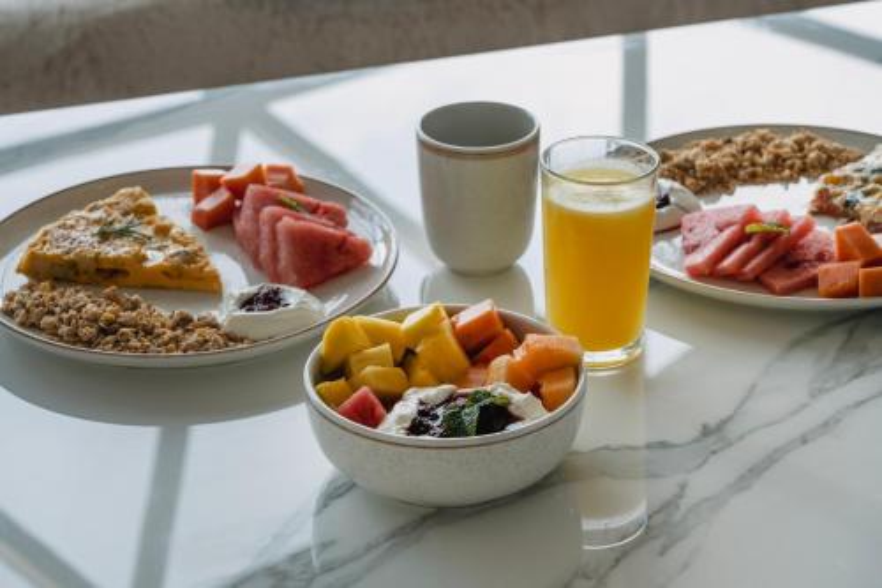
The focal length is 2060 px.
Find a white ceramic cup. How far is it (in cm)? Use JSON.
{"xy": [478, 182], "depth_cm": 126.8}
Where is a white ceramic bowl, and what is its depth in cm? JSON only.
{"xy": [445, 456], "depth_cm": 103.0}
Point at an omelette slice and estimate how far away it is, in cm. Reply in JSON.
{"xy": [120, 248], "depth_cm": 128.5}
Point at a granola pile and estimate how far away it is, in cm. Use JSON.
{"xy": [752, 159], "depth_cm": 138.6}
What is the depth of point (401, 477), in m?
1.042
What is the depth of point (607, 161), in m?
1.201
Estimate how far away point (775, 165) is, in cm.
138.6
